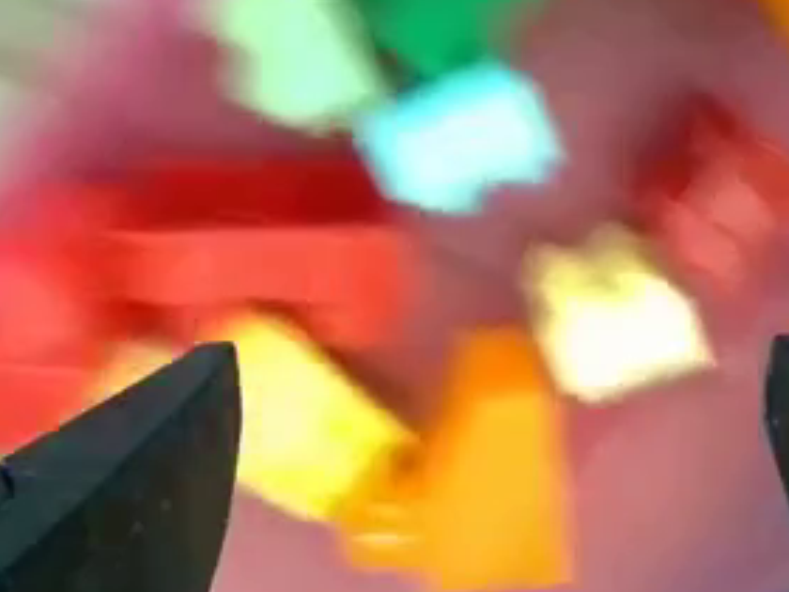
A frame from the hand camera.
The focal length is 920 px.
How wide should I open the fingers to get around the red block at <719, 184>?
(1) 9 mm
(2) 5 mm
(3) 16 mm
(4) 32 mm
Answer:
(4) 32 mm
